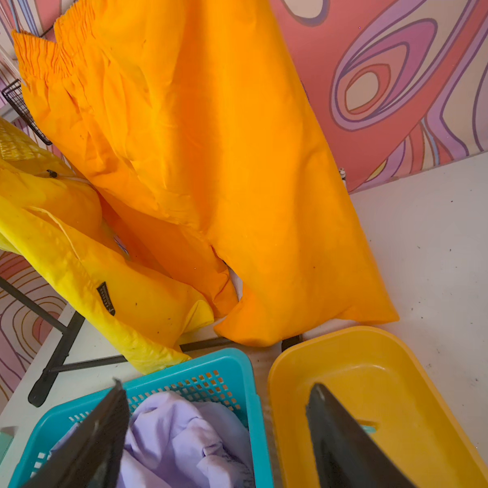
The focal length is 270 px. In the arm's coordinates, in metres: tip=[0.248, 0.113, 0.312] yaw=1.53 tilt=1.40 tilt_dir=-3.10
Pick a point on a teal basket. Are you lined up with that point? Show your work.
Teal basket: at (212, 378)
Where the gripper would land if lowered vertically: below the picture
Offset right in the picture ≈ -0.119 m
Offset up in the picture ≈ 0.143 m
Picture right, in the arm's axes = (cos(yaw), sin(yaw)) = (cos(1.53), sin(1.53)) = (0.041, 0.999)
Picture up, in the arm's axes = (-sin(yaw), cos(yaw)) = (-0.999, 0.041)
Move = offset right × picture right + offset up × picture up = -0.119 × (0.041, 0.999) + 0.143 × (-0.999, 0.041) = (-0.148, -0.113) m
New position = tip + move = (0.248, 0.113) + (-0.148, -0.113) = (0.100, 0.000) m
Distance to move = √((-0.148)² + (-0.113)²) = 0.186 m
Lined up (within 0.02 m)? 0.186 ≥ 0.02, so no
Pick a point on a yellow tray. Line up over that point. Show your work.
Yellow tray: at (367, 367)
Where the gripper would land if lowered vertically: below the picture
Offset right in the picture ≈ 0.073 m
Offset up in the picture ≈ 0.150 m
Picture right, in the arm's axes = (cos(yaw), sin(yaw)) = (cos(1.53), sin(1.53)) = (0.041, 0.999)
Picture up, in the arm's axes = (-sin(yaw), cos(yaw)) = (-0.999, 0.041)
Move = offset right × picture right + offset up × picture up = 0.073 × (0.041, 0.999) + 0.150 × (-0.999, 0.041) = (-0.147, 0.079) m
New position = tip + move = (0.248, 0.113) + (-0.147, 0.079) = (0.101, 0.192) m
Distance to move = √((-0.147)² + 0.079²) = 0.167 m
Lined up before moving (within 0.02 m)? 0.167 ≥ 0.02, so no
